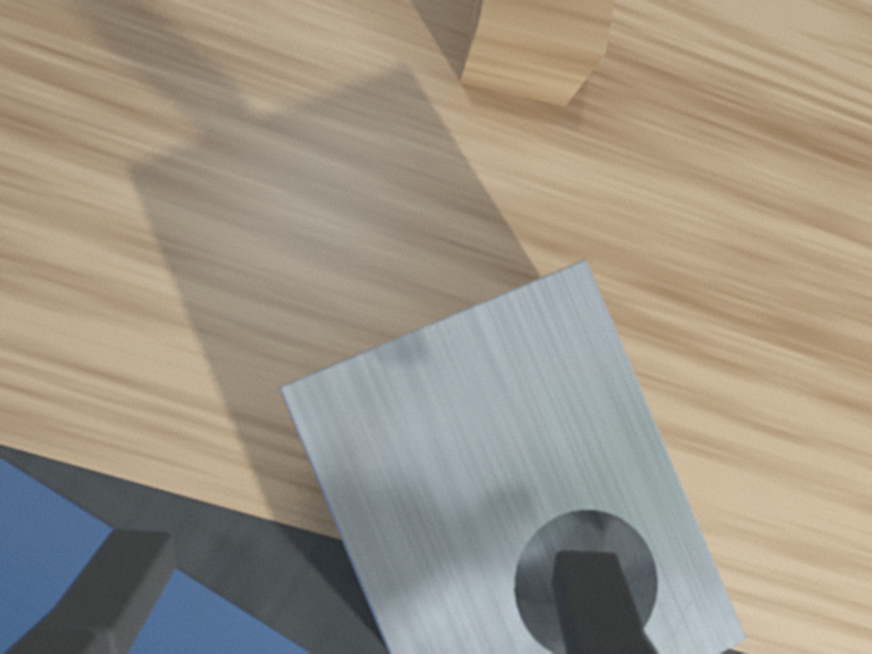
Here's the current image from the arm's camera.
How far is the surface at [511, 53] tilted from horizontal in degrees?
90
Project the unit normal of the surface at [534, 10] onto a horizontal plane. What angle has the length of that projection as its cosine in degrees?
90
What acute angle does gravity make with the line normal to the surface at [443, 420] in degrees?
0
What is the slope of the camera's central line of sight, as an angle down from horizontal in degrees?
83
